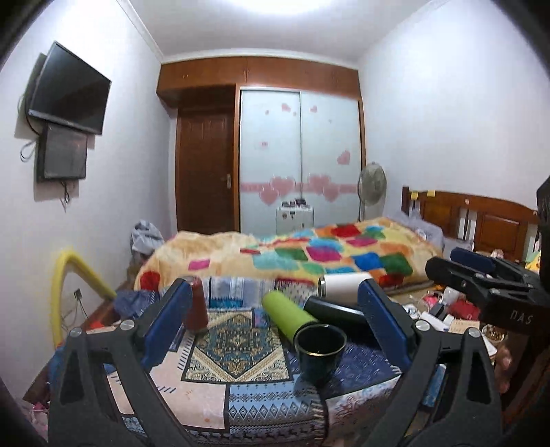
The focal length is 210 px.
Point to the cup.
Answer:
(319, 352)

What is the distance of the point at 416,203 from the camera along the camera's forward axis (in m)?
1.512

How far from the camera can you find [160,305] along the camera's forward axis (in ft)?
0.262

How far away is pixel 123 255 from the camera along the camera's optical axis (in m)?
1.470

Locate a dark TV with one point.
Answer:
[69, 91]

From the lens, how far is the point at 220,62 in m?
1.934

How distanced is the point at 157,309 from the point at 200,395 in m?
0.279

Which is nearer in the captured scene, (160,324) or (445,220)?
(160,324)

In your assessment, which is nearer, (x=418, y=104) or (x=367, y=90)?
(x=418, y=104)

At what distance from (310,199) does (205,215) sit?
1.471 meters

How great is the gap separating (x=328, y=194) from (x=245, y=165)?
100.3 cm

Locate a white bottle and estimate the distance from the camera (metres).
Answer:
(343, 283), 0.481 metres

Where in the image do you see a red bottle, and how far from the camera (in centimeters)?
(196,309), 38.0 centimeters

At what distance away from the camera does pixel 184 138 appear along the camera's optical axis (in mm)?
2638

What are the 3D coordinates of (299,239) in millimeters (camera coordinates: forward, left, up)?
(1159, -128, -96)

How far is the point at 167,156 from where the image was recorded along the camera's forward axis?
8.528 ft

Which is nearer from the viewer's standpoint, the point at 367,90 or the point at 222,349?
the point at 222,349

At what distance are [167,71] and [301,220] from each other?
2432 mm

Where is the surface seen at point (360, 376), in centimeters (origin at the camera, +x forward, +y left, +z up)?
(25.9, -13.8, -25.5)

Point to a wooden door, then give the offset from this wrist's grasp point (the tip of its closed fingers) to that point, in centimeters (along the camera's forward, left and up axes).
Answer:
[206,171], offset (262.2, 96.3, 72.2)

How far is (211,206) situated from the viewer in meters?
2.837

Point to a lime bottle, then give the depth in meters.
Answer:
(287, 315), 0.387 meters

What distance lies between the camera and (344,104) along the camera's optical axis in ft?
7.333
